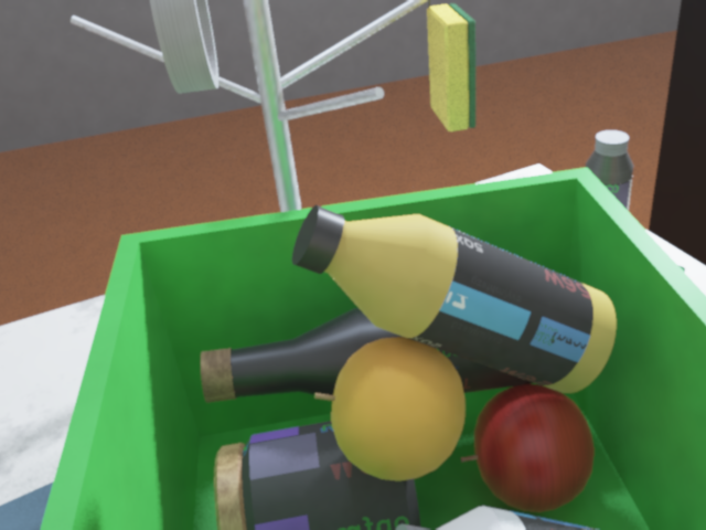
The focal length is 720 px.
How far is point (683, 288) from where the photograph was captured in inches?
13.83

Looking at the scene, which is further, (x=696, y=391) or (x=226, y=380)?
(x=226, y=380)

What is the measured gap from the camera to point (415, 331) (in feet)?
1.129

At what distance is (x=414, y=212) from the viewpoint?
457mm

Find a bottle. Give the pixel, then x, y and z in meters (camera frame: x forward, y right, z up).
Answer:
[463,296], at (0.335, 0.052, -0.015)

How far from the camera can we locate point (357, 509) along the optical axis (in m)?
0.381

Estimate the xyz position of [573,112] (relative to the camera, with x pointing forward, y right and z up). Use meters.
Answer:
(2.597, 0.802, 0.558)

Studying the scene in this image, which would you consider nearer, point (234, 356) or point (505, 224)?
point (234, 356)

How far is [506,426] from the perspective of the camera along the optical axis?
1.372 feet

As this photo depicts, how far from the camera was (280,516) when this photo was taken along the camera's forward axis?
1.244 ft

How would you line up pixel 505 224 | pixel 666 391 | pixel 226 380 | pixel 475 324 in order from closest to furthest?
pixel 475 324, pixel 666 391, pixel 226 380, pixel 505 224

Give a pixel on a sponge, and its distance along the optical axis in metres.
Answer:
(452, 66), 0.568 metres

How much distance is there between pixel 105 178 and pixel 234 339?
85.41 inches

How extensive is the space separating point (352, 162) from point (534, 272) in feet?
6.849

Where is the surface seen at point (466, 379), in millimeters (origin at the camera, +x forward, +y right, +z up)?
(423, 67, -67)

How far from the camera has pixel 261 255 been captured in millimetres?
460

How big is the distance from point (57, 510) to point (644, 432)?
311 millimetres

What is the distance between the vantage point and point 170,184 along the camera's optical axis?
2.406m

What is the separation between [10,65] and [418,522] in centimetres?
270.6
